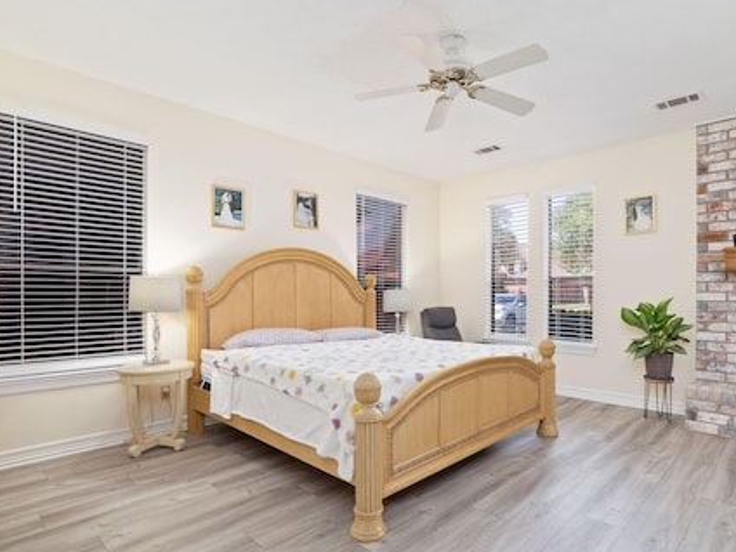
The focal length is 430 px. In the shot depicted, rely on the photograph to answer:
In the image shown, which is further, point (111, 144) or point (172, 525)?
point (111, 144)

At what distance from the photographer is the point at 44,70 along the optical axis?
336cm

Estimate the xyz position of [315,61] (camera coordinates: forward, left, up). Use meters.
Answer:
(3.09, 0.34, 1.47)

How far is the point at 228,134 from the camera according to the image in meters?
4.20

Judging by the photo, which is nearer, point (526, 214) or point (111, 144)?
point (111, 144)

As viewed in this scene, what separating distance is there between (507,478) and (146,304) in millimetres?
2833

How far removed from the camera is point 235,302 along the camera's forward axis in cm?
403

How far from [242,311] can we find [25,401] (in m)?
1.60

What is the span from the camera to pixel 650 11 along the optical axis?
234cm

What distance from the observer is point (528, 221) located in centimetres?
521

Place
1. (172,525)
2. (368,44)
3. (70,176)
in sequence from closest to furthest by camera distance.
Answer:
(172,525) < (368,44) < (70,176)

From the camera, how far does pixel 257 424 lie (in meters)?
3.02

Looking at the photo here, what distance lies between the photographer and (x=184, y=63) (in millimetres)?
3238

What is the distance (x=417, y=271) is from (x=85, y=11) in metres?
4.19

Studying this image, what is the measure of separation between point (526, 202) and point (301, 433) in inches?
159

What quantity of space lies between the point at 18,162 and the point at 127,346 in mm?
1483

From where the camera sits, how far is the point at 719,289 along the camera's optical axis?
12.0 feet

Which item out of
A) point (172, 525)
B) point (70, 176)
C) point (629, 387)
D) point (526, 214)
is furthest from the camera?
point (526, 214)

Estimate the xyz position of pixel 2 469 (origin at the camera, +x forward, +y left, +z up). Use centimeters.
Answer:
(304, 239, -130)

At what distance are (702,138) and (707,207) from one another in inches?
26.1

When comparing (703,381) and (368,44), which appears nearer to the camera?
(368,44)

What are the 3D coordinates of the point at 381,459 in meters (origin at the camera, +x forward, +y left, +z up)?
(2.14, -0.08, -0.94)

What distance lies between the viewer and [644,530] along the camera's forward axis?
198 cm
